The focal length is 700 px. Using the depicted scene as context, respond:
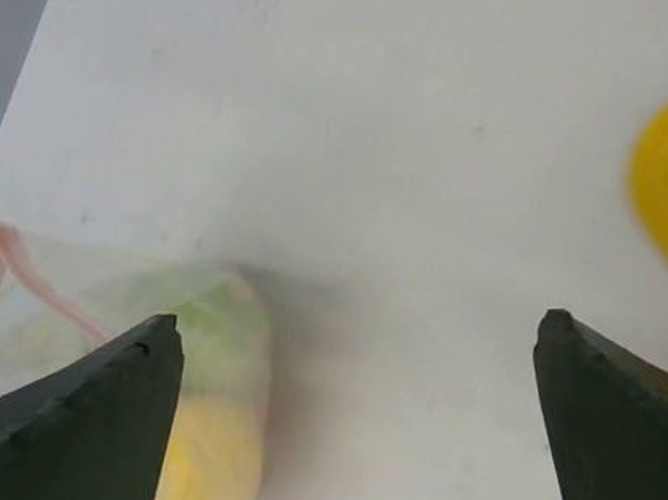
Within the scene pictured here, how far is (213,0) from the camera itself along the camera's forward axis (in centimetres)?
59.8

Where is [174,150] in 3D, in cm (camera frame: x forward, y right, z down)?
(58.7, -13.7, -8.5)

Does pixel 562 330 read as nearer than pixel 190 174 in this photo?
Yes

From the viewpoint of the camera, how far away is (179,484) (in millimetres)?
374

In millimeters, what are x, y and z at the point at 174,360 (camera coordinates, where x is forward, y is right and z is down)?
(146, -34, 23)

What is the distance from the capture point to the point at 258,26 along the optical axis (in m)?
0.569

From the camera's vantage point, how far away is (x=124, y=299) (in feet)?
1.917

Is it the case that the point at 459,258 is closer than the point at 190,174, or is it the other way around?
the point at 459,258

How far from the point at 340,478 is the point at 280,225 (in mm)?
188

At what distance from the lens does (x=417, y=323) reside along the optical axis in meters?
0.462

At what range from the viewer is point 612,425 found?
10.1 cm

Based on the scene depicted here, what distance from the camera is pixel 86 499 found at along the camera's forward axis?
0.099 m

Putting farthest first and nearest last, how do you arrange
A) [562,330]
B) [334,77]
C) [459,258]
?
[334,77] > [459,258] > [562,330]

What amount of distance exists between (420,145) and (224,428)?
9.08 inches

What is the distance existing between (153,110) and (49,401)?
54.7 centimetres

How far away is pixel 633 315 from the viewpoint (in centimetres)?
40.0

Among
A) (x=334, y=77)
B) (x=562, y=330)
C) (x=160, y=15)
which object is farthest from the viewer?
(x=160, y=15)

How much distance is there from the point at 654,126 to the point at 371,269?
30.8cm

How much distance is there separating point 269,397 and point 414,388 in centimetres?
11.3

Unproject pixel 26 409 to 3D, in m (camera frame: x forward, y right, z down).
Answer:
(0.093, -0.041, 0.021)

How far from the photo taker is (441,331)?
0.454m

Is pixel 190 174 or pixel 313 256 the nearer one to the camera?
pixel 313 256

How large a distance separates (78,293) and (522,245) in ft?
1.273
